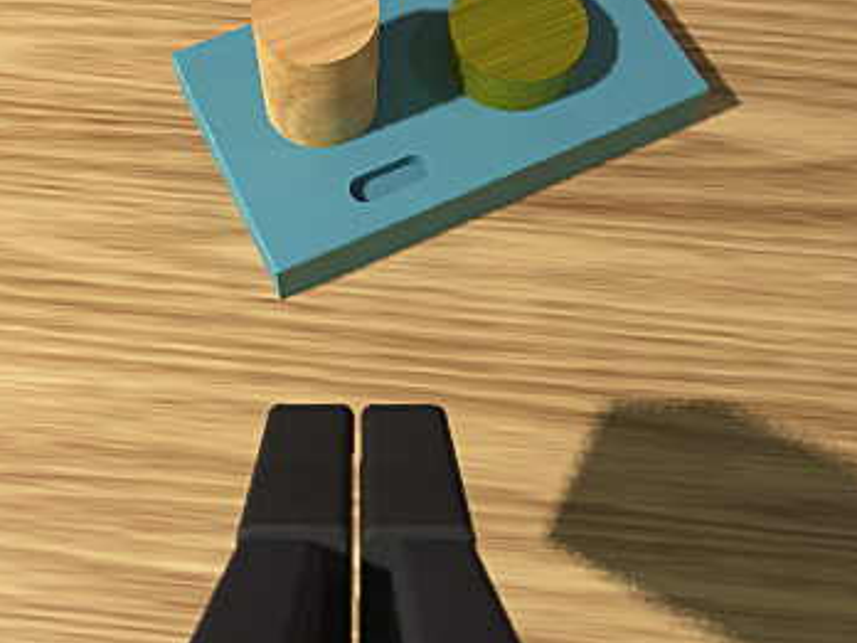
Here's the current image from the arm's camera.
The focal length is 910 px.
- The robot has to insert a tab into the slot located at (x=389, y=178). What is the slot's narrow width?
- around 0.7 centimetres
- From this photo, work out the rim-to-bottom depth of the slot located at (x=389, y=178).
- around 0.4 centimetres
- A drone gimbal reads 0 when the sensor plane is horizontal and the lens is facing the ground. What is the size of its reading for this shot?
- around 21°
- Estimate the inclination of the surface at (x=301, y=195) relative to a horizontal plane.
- around 0°
